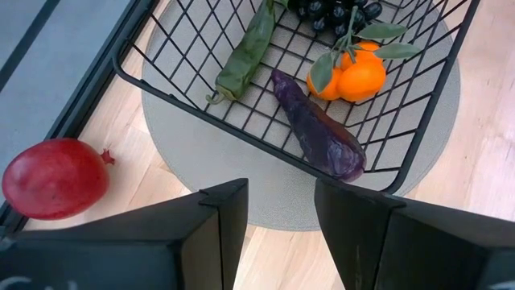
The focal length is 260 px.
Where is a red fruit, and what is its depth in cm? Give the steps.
Pixel: (55, 177)
Opposite edges: (46, 220), (66, 138)
Apparent size = sqrt((66 - 46)^2 + (220 - 138)^2) = 84 px
True size ≈ 7.8 cm
Depth = focal length * true size / apparent size = 260 * 7.8 / 84 = 24.1 cm
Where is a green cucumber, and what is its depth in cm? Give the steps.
Pixel: (245, 48)
Opposite edges: (235, 48), (260, 62)
Apparent size = sqrt((260 - 235)^2 + (62 - 48)^2) = 29 px
True size ≈ 3.3 cm
Depth = focal length * true size / apparent size = 260 * 3.3 / 29 = 29.6 cm
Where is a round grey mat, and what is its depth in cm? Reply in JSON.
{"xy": [265, 189], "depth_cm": 29.1}
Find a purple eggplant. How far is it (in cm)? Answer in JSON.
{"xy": [317, 132], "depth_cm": 23.4}
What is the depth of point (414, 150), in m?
0.17
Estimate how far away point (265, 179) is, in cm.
29.5
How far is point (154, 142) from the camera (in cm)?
31.4
